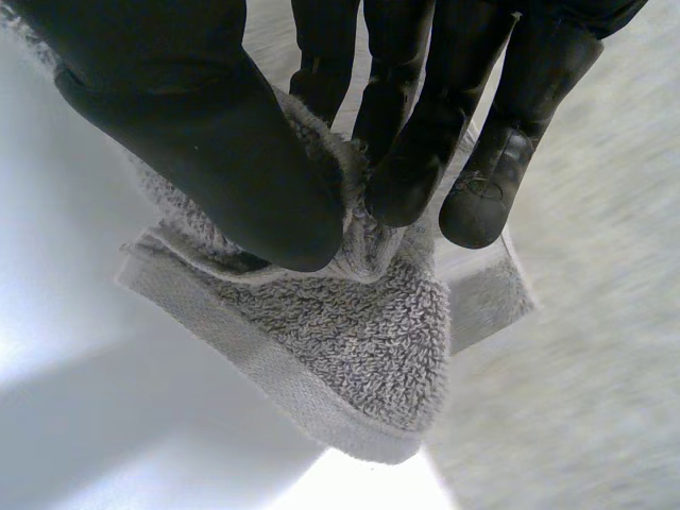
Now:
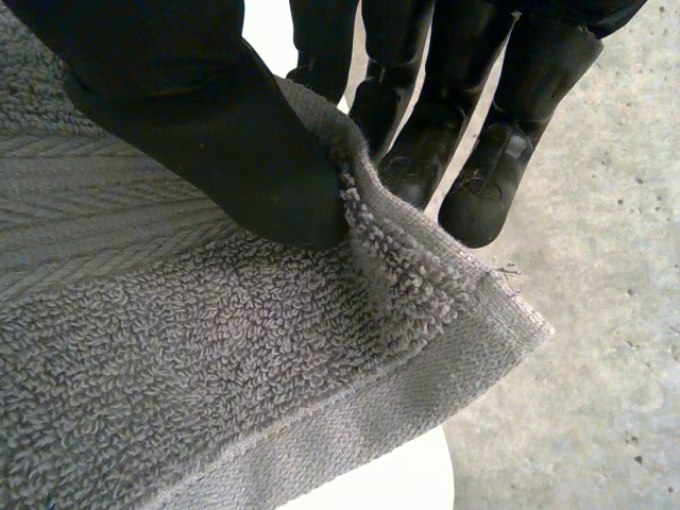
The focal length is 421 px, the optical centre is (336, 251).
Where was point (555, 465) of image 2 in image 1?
out of view
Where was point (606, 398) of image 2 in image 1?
[555, 464]
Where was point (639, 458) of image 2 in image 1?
out of view
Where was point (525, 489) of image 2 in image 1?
out of view
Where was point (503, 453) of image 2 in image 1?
out of view
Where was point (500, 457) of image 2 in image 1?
out of view
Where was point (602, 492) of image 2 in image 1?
out of view
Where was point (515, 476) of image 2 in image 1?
out of view
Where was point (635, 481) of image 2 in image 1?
out of view
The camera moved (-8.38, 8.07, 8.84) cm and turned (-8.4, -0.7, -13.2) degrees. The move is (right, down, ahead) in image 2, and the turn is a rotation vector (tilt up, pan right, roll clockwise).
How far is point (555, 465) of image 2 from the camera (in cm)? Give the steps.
Same point in image 1: out of view, so can't triangulate
Depth by eye ≈ 50.2 cm
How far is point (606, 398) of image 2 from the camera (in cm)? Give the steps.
Same point in image 1: (555, 464)
Lens distortion: small
Corrected for the turn = (555, 464) rotated by (8.4, 0.7, 13.2) degrees = (502, 434)
Parallax in x = 502 − 606 = -104 px
Pixels from centre = 502 − 336 = 166 px
Depth = (focal length × move right − pixels from centre × move ahead) / parallax = (421 × (-8.38) − 166 × 8.84) / (-104) = (-3527.98 − 1467.44) / (-104) = -4995.42 / (-104) = 48.0 cm
